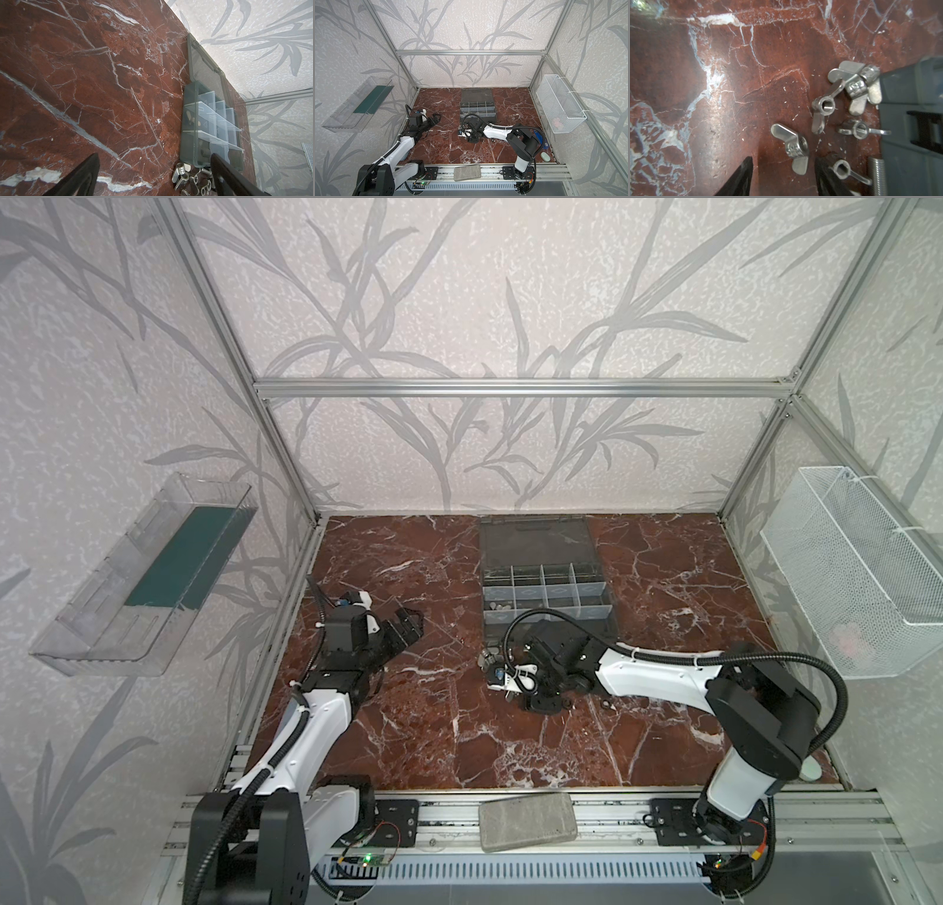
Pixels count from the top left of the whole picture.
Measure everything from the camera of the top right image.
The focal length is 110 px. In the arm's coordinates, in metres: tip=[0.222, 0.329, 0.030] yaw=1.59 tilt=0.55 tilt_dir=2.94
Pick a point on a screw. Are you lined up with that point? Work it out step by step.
Screw: pixel (875, 176)
Going straight down, the gripper lands at: (778, 151)
Offset right in the picture ≈ 0.103 m
Offset up in the picture ≈ -0.026 m
Picture right, in the arm's axes = (cos(yaw), sin(yaw)) = (cos(1.59), sin(1.59)) = (-0.019, 1.000)
Picture up, in the arm's axes = (-sin(yaw), cos(yaw)) = (-1.000, -0.019)
Move = offset right × picture right + offset up × picture up = 0.103 × (-0.019, 1.000) + (-0.026) × (-1.000, -0.019) = (0.024, 0.103) m
New position = tip + move = (0.222, 0.329) + (0.024, 0.103) = (0.246, 0.432) m
Length of the move = √(0.024² + 0.103²) = 0.106 m
Lined up (within 0.02 m)? 0.106 ≥ 0.02, so no
